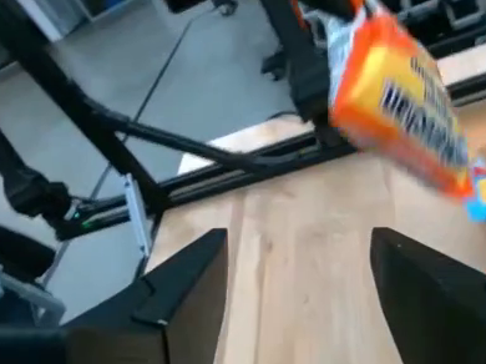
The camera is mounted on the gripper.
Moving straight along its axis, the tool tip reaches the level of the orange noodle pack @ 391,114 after 3.9 inches.
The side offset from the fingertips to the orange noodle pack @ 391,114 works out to 2.1 inches to the right.
